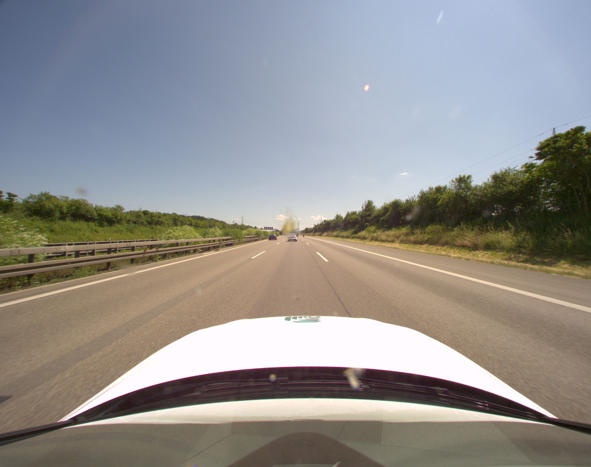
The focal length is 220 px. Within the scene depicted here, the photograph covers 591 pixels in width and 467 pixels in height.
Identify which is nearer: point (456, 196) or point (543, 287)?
point (543, 287)

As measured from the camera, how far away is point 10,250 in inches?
236

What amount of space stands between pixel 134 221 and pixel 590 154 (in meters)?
61.4

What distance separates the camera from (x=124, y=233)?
40.6 m

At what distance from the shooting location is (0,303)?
16.9ft

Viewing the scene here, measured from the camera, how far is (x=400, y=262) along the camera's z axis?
1118 centimetres

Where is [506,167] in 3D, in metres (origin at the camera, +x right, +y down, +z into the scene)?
(16.37, -5.03, 17.49)

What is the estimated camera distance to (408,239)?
25.4 m

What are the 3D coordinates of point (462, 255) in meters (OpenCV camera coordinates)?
(9.61, 1.36, 13.08)

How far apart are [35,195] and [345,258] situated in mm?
41542

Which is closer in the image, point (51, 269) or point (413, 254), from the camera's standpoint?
point (51, 269)

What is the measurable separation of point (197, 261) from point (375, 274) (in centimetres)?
997

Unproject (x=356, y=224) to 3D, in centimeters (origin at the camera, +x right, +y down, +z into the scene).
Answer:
(1516, -192, 5841)

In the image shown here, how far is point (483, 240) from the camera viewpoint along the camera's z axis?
15.3 metres

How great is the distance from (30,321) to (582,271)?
606 inches

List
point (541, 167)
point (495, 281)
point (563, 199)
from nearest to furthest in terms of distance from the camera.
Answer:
point (495, 281)
point (541, 167)
point (563, 199)

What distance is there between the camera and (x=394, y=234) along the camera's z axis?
30.3 meters

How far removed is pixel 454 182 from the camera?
22089 millimetres

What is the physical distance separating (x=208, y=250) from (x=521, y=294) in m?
20.0

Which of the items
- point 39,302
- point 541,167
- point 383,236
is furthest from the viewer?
point 383,236

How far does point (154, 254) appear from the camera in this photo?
1169 centimetres

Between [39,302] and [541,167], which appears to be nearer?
[39,302]

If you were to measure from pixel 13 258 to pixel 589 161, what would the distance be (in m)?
24.9
